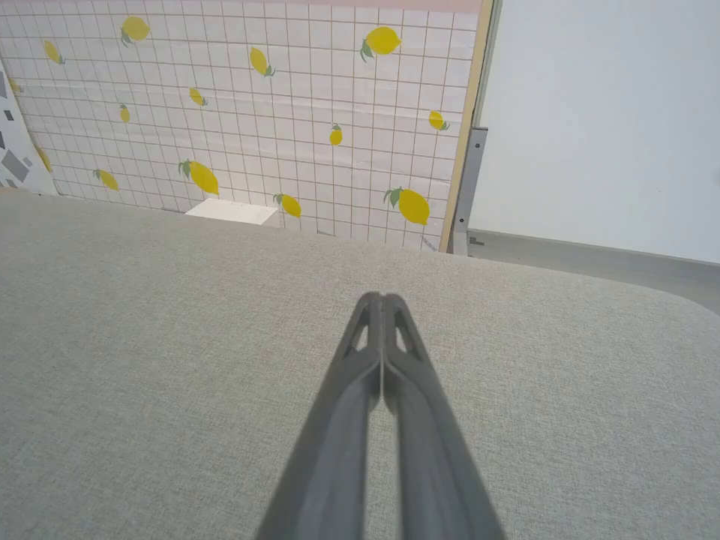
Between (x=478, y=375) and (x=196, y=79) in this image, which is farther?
(x=196, y=79)

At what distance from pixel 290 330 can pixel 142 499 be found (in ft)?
0.480

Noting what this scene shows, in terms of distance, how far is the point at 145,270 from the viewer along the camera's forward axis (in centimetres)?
37.8

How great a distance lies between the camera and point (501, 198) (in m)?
1.043

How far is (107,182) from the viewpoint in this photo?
112.8 cm

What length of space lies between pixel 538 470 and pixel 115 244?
18.06 inches

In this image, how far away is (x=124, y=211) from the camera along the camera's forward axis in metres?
0.519

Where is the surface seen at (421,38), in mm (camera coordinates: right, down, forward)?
(124, -463, 727)

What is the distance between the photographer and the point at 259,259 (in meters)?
0.408

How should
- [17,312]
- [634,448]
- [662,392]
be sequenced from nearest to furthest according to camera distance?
[634,448]
[662,392]
[17,312]

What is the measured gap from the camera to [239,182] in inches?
39.90

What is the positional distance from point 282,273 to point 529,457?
0.882ft

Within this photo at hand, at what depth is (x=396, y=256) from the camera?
0.430 m

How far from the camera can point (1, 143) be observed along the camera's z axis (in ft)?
3.747

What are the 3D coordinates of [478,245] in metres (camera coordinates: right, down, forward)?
(0.372, -0.076, 1.145)

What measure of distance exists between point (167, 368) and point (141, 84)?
0.935 m

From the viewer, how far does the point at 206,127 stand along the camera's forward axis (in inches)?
37.24

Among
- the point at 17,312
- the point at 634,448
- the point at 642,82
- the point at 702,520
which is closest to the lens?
the point at 702,520

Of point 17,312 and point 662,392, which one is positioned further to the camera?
point 17,312

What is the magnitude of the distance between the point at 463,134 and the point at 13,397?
819mm

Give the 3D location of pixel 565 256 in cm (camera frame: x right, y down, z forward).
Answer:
(61.4, -4.2, 108.7)

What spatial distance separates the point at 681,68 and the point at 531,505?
103.0cm

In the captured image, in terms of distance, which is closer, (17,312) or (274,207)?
(17,312)
